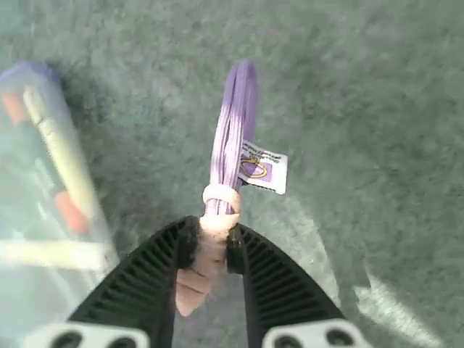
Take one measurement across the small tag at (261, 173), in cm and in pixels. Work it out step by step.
True size ~ 1.6 cm
Edges: (257, 185), (269, 151)
Size in pixels = sqrt((269 - 257)**2 + (185 - 151)**2) = 36 px
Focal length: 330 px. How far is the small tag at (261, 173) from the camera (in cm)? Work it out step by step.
Depth = focal length * true size / size in pixels = 330 * 1.6 / 36 = 14.7 cm
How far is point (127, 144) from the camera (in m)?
0.253
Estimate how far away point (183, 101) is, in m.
0.250
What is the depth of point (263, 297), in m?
0.091
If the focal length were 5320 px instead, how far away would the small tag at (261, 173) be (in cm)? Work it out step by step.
Depth = focal length * true size / size in pixels = 5320 * 1.6 / 36 = 236.4 cm
